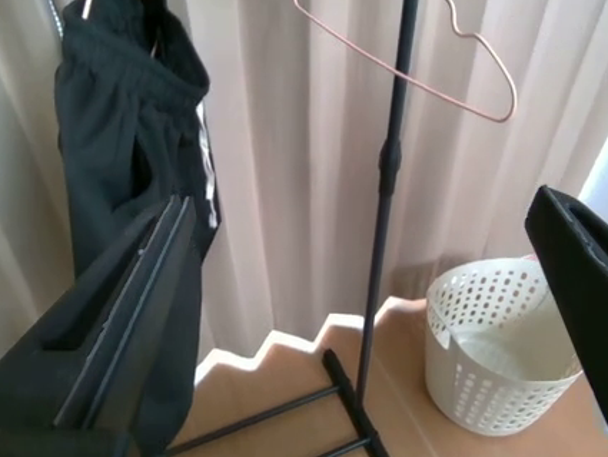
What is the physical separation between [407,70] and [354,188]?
1.817ft

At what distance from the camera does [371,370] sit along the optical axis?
137.7 cm

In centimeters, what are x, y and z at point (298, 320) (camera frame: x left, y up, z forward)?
(1.7, -27.0, 138.5)

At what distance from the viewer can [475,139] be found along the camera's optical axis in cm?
118.6

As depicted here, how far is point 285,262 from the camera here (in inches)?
48.92

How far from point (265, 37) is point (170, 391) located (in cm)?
61.7

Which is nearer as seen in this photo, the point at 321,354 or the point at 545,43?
the point at 545,43

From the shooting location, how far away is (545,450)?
1.182 metres

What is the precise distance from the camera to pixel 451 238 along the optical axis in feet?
4.642

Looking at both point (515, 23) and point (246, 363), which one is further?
point (246, 363)

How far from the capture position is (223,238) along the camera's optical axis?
3.420 ft

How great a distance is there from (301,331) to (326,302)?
0.381 feet

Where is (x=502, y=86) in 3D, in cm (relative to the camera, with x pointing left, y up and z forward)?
(-47.8, 34.1, 110.0)

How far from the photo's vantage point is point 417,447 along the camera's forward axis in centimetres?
119.7

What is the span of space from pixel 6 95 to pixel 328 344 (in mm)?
1053

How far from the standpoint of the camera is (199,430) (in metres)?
1.240

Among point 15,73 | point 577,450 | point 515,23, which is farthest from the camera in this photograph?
point 577,450

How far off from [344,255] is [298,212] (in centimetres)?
28.4

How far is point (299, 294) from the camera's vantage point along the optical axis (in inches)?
51.67

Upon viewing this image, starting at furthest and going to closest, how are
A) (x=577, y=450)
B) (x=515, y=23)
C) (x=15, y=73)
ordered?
(x=577, y=450) → (x=515, y=23) → (x=15, y=73)

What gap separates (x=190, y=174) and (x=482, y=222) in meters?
1.086

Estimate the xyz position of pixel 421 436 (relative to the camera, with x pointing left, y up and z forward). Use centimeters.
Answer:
(-31.0, -55.0, 122.1)
